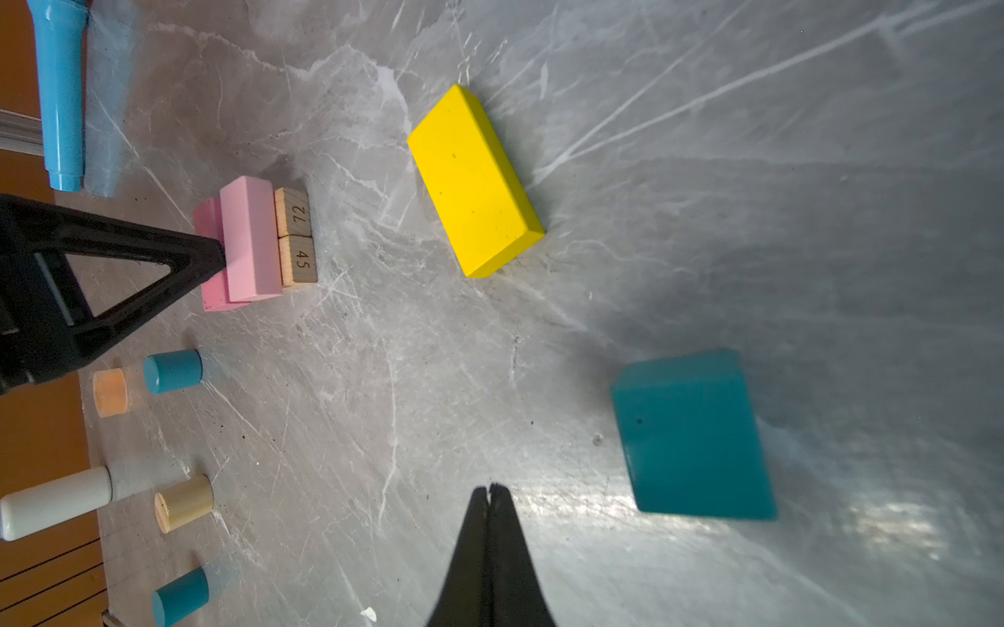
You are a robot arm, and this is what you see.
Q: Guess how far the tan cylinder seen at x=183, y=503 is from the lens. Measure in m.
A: Estimated at 0.281 m.
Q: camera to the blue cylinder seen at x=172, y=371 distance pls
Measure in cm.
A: About 27.8 cm from the camera.
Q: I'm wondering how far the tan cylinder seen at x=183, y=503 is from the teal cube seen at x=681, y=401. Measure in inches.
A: 14.8 in or so.
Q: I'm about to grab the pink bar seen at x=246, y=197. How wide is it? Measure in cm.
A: Somewhere near 2.9 cm.
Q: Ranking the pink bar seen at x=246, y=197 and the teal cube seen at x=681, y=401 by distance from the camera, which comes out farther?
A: The pink bar, it's more distant.
